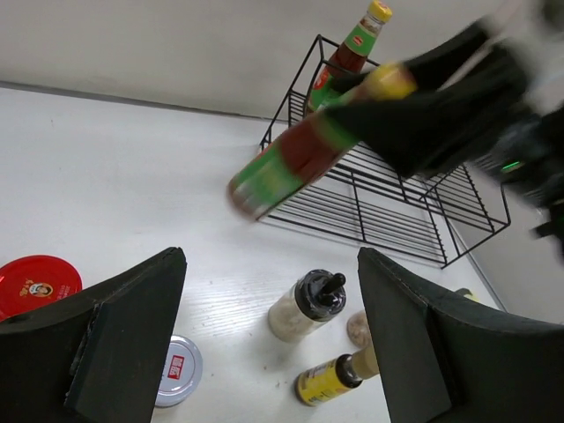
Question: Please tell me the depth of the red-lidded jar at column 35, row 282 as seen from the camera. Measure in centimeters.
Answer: 27.2 centimeters

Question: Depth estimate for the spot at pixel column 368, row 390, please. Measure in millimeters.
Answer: 492 millimeters

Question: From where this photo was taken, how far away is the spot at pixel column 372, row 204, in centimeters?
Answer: 75.5 centimeters

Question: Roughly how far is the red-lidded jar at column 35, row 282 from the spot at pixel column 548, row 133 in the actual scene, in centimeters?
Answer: 40.7 centimeters

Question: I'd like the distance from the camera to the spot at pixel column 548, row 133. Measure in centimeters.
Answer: 24.9 centimeters

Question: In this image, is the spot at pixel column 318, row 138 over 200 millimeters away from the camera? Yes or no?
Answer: Yes

